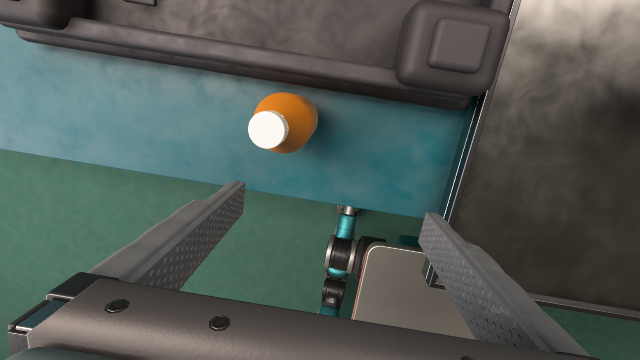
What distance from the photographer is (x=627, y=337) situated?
1.346 metres

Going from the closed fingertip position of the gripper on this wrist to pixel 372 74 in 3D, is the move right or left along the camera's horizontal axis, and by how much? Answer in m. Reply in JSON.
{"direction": "right", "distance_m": 0.057}

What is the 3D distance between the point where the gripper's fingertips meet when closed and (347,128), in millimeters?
270

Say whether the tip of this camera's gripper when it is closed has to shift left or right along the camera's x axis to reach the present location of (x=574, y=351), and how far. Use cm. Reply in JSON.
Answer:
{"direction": "right", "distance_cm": 7.1}

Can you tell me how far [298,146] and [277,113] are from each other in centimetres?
7.1

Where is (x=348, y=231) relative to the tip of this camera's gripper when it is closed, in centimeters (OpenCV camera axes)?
(8.8, 15.1, 77.1)

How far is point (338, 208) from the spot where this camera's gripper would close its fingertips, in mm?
1030

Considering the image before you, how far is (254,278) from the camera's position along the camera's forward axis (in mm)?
1366

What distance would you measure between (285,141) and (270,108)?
0.037m

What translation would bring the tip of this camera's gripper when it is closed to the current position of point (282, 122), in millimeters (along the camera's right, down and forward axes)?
(-43, -75, 52)

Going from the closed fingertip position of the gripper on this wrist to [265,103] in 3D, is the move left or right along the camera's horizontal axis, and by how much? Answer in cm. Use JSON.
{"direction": "left", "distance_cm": 6.9}

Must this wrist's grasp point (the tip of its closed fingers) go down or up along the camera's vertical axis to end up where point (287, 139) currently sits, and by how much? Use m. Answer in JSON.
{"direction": "up", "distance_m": 0.066}

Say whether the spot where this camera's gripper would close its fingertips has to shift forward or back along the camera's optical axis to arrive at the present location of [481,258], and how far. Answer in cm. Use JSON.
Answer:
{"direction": "back", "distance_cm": 6.4}

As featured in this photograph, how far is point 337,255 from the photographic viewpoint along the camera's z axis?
0.794 meters

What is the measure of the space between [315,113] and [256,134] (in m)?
0.159

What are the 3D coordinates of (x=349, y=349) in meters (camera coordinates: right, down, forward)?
(0.007, 0.038, 0.065)

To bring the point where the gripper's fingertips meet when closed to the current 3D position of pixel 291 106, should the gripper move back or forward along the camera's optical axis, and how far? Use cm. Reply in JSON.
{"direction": "forward", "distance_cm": 10.4}

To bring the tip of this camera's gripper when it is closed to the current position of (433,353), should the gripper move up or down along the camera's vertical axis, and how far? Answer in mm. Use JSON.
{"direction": "down", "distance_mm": 17}

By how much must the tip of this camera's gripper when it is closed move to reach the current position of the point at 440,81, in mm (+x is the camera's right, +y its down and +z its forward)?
(131, -138, 128)

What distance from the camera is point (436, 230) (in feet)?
0.590
